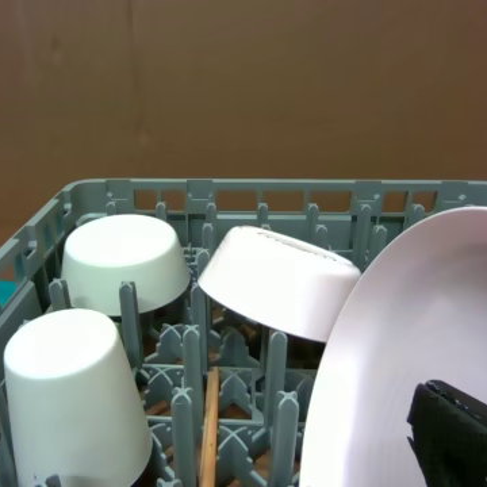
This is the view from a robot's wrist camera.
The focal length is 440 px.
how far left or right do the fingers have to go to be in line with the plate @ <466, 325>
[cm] 11.1 centimetres to the right.
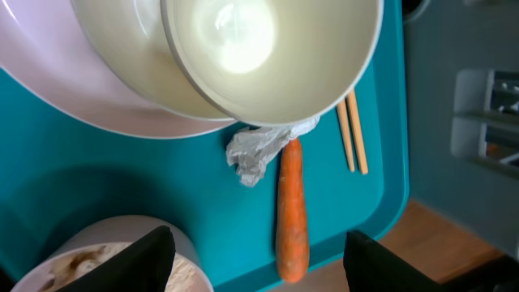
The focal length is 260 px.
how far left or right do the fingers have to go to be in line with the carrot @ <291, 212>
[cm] 2.5 centimetres to the right.
